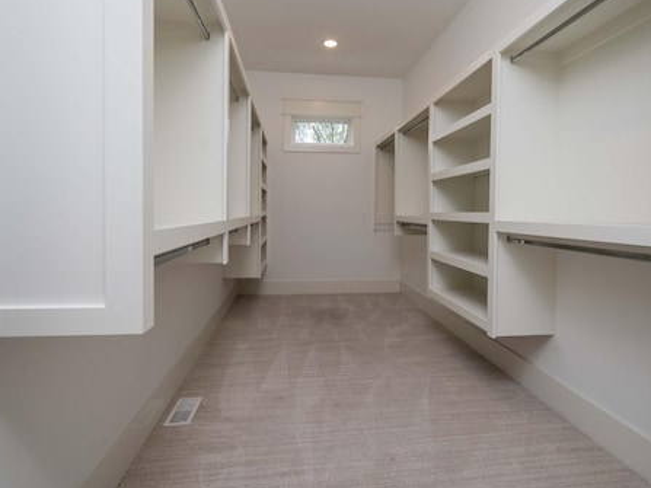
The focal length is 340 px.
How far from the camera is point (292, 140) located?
3.97 meters

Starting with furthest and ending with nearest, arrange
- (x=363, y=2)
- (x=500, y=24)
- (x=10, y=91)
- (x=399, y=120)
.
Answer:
(x=399, y=120) > (x=363, y=2) > (x=500, y=24) > (x=10, y=91)

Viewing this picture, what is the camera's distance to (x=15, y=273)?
692 millimetres

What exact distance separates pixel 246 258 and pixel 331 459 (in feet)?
6.35

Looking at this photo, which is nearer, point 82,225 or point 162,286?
point 82,225

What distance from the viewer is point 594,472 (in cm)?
129

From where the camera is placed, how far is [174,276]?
1.80 meters

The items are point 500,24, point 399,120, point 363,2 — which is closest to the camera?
point 500,24

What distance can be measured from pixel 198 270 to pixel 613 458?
227 centimetres

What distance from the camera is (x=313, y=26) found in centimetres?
281

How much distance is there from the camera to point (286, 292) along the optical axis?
407 cm

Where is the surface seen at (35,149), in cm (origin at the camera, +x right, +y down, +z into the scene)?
(-55, -18, 67)

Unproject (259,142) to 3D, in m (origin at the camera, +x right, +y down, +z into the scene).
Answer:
(-0.55, -0.87, 2.86)

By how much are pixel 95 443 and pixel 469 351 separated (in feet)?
6.88

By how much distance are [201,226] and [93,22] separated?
59 centimetres

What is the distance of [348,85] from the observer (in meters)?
3.89

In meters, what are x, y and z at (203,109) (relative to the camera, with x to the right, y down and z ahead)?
(-0.46, -0.51, 1.28)

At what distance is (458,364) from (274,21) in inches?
116

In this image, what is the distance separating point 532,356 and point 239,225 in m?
1.68

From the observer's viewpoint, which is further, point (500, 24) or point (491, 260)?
point (500, 24)

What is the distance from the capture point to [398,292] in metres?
4.12

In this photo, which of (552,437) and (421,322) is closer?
(552,437)

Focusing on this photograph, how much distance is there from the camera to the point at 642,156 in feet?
3.98
